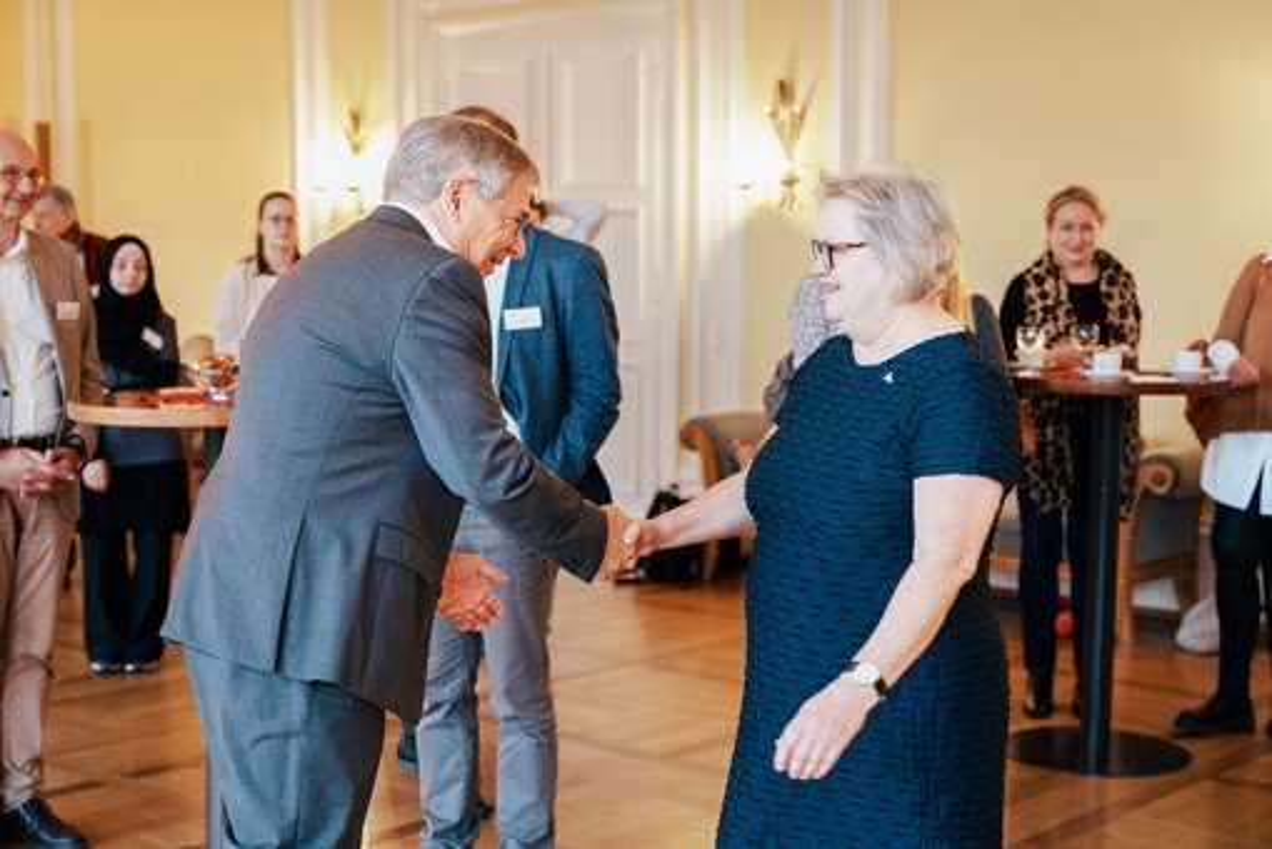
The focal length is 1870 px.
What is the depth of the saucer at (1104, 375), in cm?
512.7
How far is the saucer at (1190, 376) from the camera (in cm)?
526.6
